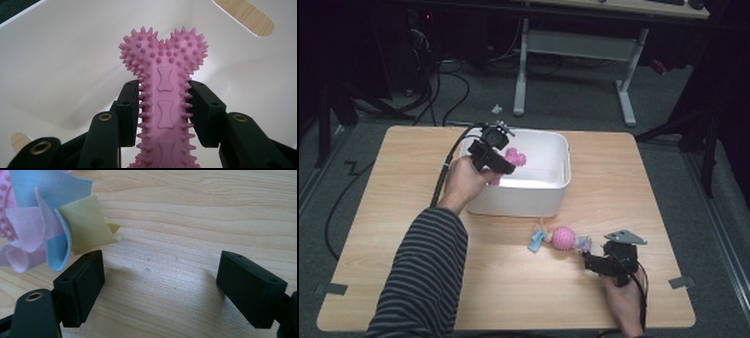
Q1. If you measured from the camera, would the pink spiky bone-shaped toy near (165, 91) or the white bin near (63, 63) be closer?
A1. the pink spiky bone-shaped toy

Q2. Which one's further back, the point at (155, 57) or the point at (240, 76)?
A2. the point at (240, 76)

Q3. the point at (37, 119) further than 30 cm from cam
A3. no

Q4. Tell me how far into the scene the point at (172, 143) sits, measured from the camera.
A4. 7.8 cm

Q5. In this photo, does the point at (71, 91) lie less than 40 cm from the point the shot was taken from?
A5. yes

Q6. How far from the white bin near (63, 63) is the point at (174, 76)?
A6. 13.6 cm

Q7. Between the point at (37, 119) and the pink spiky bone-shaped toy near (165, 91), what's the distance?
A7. 15.5 cm

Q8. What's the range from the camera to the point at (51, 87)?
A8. 17.7 cm

